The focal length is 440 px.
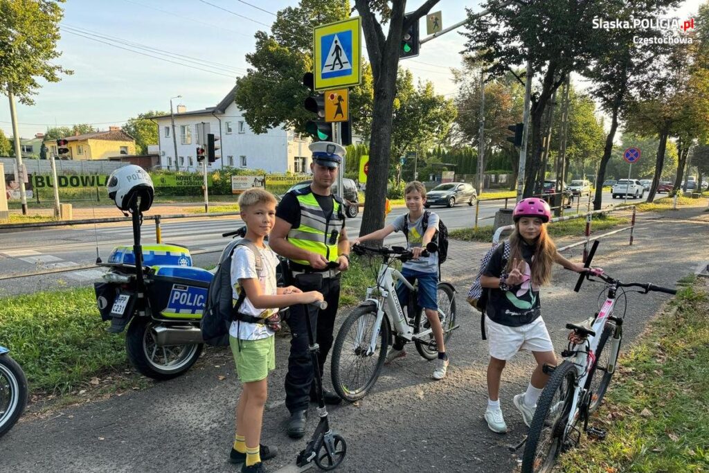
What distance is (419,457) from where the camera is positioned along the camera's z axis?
9.75 feet

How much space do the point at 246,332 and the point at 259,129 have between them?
3089 cm

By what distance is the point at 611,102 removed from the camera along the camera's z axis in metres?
19.7

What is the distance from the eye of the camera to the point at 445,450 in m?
3.05

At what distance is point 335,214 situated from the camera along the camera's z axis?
133 inches

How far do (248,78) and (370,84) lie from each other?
867 centimetres

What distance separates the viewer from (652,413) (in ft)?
11.4

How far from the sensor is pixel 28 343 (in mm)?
4156

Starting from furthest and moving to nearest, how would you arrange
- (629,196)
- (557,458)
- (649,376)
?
(629,196) → (649,376) → (557,458)

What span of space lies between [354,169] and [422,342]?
120 ft

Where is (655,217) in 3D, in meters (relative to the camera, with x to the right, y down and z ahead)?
(13.84, -0.89, 20.22)

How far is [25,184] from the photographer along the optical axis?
24031 millimetres

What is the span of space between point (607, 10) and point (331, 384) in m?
13.8

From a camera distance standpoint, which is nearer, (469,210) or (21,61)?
(21,61)

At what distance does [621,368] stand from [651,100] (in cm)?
2198

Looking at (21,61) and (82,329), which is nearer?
(82,329)

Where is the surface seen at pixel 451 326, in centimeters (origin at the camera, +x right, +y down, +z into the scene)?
(109, 101, 495)

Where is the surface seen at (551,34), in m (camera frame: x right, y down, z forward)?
(5.49, -5.63, 12.25)

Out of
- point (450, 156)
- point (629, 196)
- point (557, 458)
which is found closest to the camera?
point (557, 458)

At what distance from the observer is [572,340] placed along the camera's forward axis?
2.85 m

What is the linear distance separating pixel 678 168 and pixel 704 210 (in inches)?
497

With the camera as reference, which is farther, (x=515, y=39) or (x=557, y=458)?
(x=515, y=39)

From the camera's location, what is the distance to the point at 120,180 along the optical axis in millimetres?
3801
